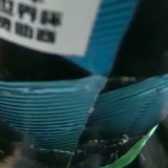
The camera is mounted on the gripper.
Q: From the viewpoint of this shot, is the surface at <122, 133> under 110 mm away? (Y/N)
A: Y
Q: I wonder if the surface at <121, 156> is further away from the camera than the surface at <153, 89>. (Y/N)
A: Y
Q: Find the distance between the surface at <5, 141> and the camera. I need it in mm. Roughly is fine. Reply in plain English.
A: The range from the camera to the surface at <5, 141> is 69 mm.
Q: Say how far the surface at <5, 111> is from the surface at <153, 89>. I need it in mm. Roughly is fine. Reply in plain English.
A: Between the surface at <5, 111> and the surface at <153, 89>, the distance is 25 mm.
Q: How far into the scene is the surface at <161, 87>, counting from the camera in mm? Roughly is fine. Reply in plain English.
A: Along the camera's viewing axis, the surface at <161, 87> is 57 mm out.
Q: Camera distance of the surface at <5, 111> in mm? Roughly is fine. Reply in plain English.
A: The surface at <5, 111> sits 60 mm from the camera.
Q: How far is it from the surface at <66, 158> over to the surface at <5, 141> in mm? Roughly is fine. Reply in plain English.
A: The direct distance between the surface at <66, 158> and the surface at <5, 141> works out to 13 mm.
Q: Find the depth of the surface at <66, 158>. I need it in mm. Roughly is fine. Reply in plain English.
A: The surface at <66, 158> has a depth from the camera of 73 mm.
